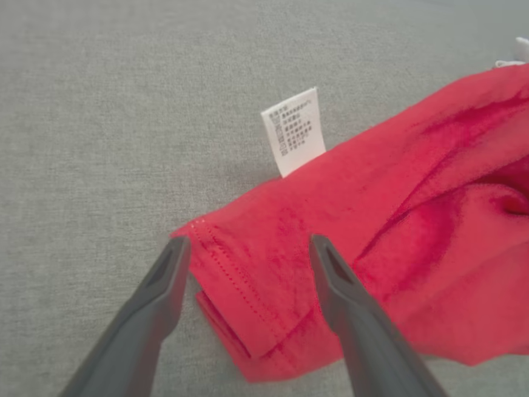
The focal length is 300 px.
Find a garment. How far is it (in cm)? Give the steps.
Position in the image: (412, 198)
Opposite edges: (380, 123), (502, 354)
Size in the image = √((502 − 380)² + (354 − 123)²) = 261 px
True size ≈ 12.3 cm
Depth = focal length × true size ÷ size in the image = 300 × 12.3 ÷ 261 = 14.1 cm
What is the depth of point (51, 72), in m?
0.174
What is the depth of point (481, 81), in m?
0.160
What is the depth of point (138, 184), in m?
0.152
